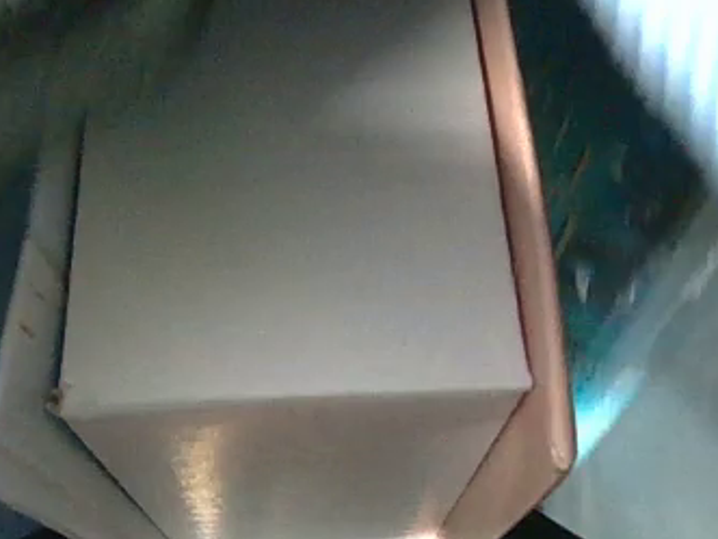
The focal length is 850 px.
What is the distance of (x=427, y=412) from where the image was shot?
0.080 meters

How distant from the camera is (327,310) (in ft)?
0.269

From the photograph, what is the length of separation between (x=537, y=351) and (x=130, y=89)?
0.051m

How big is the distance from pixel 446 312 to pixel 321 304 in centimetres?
1.2

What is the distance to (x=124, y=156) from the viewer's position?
8.8 cm

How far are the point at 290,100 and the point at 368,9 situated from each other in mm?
15

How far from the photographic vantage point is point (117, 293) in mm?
80

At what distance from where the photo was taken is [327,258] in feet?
0.280

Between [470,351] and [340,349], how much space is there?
0.012 m

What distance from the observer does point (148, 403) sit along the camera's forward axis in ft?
0.245

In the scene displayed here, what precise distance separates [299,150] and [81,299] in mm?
28

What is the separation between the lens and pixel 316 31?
0.319 feet

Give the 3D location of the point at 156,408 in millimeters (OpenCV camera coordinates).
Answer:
(-18, 12, 75)

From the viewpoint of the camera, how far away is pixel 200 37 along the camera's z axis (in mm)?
95

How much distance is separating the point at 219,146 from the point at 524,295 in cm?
3.6

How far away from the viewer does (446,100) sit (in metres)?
0.090

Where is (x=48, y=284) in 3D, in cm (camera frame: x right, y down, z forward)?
(-2.9, 0.1, 7.8)

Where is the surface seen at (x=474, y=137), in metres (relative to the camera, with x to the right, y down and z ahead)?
(0.012, -0.013, 0.088)
